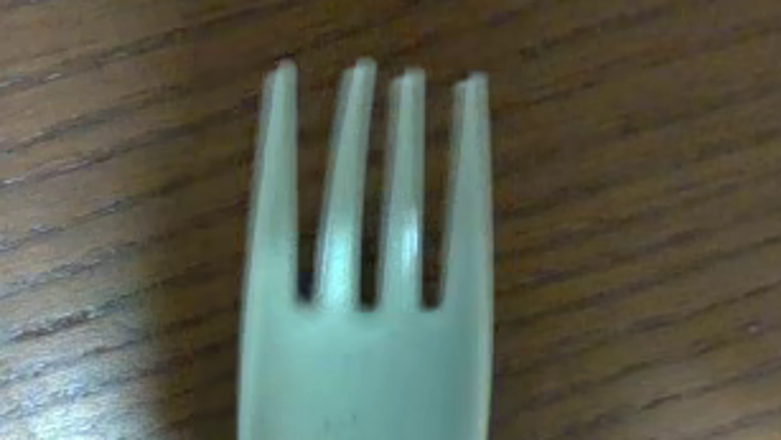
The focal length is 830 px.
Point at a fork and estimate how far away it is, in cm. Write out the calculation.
Position in the image: (365, 377)
Opposite edges: (240, 420), (487, 420)
Span in pixels = 487 - 240 = 247 px
Actual span ≈ 2.7 cm
Distance = focal length × actual span / span in pixels = 830 × 2.7 / 247 = 9.1 cm
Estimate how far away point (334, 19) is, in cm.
8.0
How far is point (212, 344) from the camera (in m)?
0.089
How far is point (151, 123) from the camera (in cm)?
8.2
